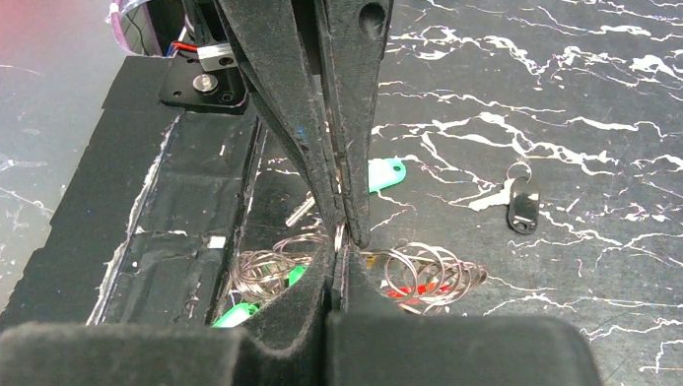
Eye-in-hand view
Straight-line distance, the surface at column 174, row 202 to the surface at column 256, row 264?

7.9 centimetres or so.

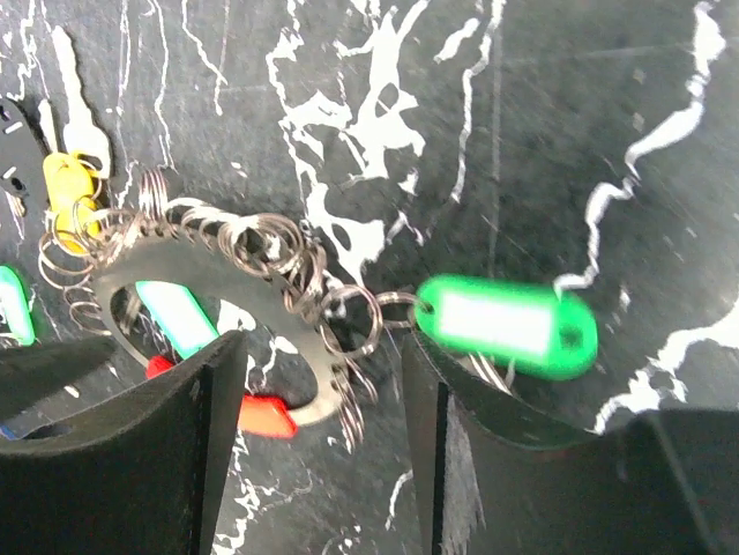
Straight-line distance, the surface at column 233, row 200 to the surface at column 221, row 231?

1.3 centimetres or so.

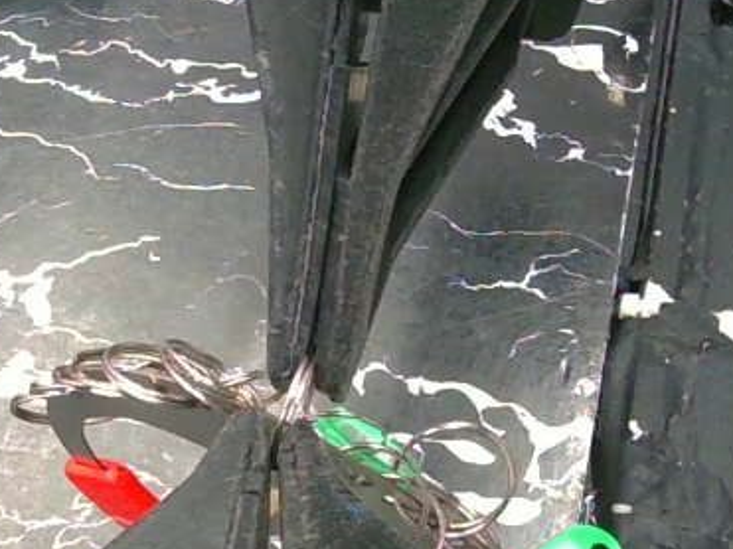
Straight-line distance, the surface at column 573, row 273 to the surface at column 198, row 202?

13.3 centimetres or so.

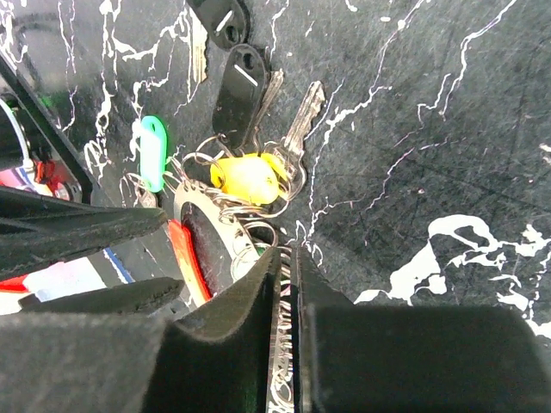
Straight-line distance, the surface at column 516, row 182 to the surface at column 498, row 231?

1.7 centimetres or so.

